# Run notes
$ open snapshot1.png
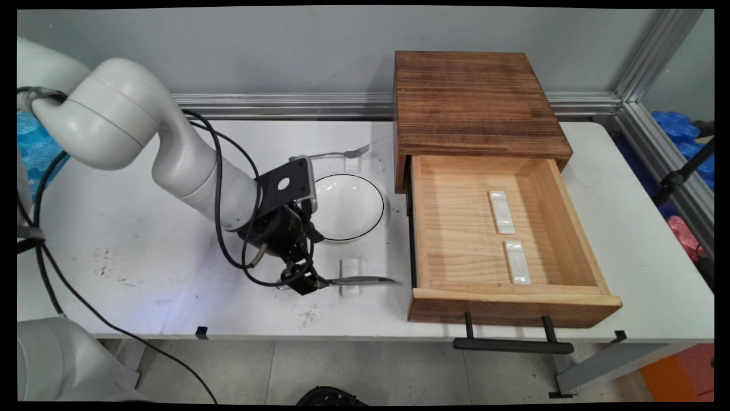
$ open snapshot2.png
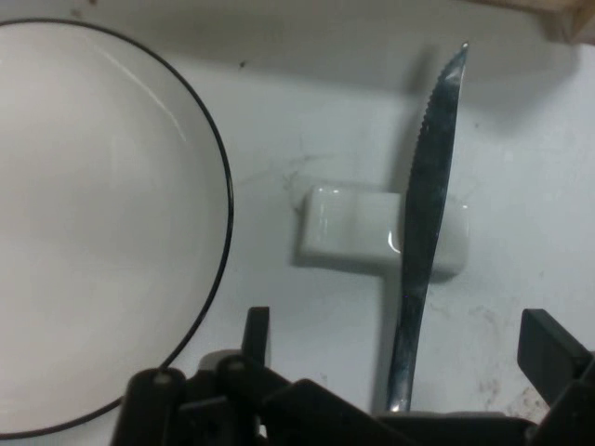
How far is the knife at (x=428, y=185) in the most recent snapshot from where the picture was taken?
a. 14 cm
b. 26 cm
b
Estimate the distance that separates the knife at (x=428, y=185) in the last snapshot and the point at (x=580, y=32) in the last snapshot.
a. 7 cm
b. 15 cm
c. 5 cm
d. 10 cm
d
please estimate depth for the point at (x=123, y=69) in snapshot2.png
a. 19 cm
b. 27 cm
b
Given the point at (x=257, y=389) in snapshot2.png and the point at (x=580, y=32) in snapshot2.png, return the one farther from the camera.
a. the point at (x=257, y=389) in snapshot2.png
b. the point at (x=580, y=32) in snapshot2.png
b
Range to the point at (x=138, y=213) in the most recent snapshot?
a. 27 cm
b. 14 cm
a
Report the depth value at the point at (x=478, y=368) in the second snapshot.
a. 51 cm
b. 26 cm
b
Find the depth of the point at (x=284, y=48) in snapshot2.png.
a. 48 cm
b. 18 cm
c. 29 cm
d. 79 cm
c
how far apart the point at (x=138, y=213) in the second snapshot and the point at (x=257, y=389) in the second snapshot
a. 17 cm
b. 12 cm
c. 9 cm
a
